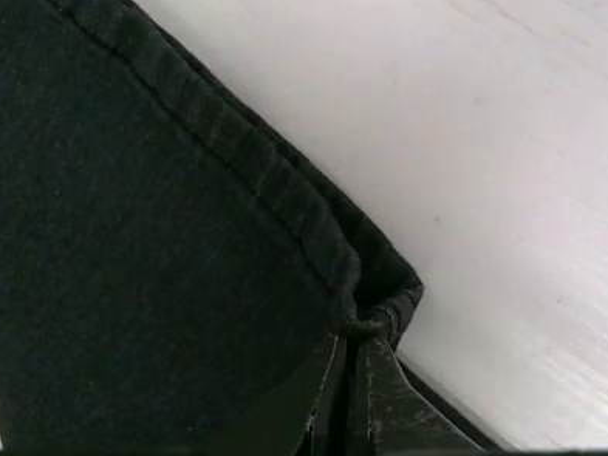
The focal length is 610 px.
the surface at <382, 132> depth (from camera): 6.4 in
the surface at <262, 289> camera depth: 6.9 in
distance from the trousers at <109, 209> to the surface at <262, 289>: 2.2 in
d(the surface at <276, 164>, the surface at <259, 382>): 2.5 in
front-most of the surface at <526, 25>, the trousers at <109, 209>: the surface at <526, 25>
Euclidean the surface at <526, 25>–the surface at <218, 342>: 4.7 in
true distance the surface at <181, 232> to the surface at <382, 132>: 2.6 in
